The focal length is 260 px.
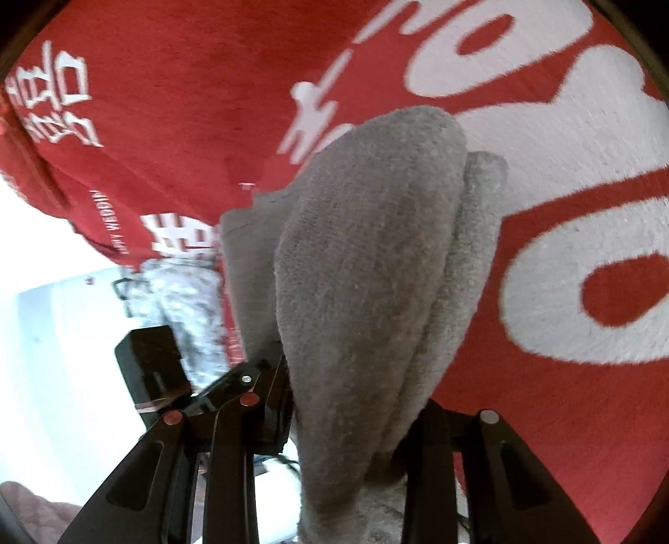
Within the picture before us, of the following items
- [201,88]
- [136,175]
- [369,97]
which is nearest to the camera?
[369,97]

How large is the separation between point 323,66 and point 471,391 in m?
0.29

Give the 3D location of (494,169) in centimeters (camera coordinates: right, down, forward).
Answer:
(5.2, -3.6, 6.2)

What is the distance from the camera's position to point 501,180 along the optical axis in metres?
0.06

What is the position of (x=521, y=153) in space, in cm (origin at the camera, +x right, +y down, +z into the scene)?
(7.8, -5.3, 7.1)

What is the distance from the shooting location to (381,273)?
2.76 inches

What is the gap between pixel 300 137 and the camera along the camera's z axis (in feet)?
0.83

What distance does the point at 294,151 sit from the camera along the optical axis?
27.0 centimetres

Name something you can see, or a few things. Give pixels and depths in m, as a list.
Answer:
- red cloth [167,125]: 0.229 m

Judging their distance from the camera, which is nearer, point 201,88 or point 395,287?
point 395,287

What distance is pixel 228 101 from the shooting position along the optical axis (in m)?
0.21

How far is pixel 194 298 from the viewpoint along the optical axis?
720 mm

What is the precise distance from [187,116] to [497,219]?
0.33 metres

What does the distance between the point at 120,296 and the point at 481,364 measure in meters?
1.90

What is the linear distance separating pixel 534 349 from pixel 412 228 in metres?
0.07

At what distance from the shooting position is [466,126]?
0.09m

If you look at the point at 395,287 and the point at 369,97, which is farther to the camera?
the point at 369,97

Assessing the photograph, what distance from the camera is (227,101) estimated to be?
0.21 m
